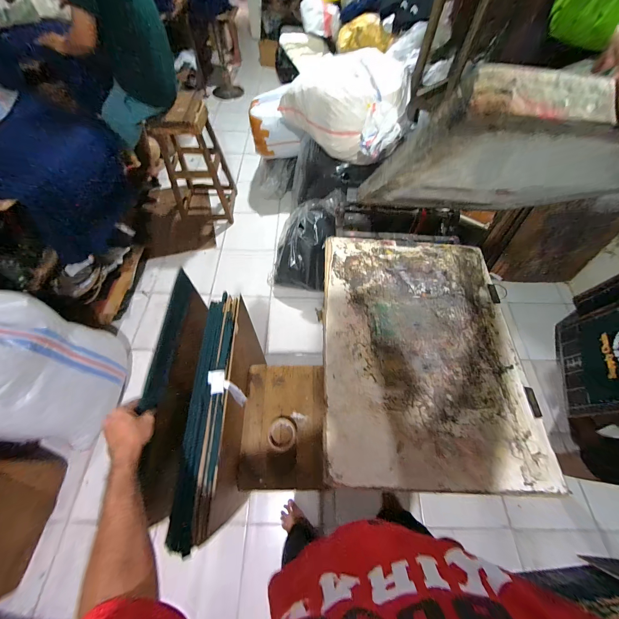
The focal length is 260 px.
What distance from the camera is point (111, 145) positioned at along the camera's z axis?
150.7 cm

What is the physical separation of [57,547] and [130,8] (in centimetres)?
246.1

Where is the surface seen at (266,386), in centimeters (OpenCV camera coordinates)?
(-15.3, 27.4, 93.0)

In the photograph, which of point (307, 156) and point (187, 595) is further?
point (307, 156)

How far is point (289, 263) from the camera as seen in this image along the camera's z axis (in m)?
1.64

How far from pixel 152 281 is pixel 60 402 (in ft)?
3.05

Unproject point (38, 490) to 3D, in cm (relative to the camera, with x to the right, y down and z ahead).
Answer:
(-123.5, 82.6, 119.2)

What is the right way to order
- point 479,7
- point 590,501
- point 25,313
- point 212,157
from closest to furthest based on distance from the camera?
point 25,313
point 479,7
point 590,501
point 212,157

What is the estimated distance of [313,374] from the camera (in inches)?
37.64

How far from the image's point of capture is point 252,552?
1.14 metres

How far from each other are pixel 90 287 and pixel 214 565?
157.0cm

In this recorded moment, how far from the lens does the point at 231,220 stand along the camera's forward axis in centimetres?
214.9

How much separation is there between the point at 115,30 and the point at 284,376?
5.919ft

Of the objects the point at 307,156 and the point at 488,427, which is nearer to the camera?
the point at 488,427

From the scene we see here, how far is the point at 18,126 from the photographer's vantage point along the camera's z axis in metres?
1.21

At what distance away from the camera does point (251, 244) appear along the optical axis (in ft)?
6.65

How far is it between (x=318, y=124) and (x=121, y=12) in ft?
3.38

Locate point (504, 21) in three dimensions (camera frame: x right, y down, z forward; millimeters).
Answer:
(929, -1373, 1246)

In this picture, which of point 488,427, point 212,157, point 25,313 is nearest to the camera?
point 488,427

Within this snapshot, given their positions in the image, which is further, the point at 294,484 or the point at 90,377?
the point at 90,377

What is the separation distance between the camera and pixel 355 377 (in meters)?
0.75

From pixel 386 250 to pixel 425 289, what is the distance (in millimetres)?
208

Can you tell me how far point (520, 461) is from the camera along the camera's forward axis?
0.67m
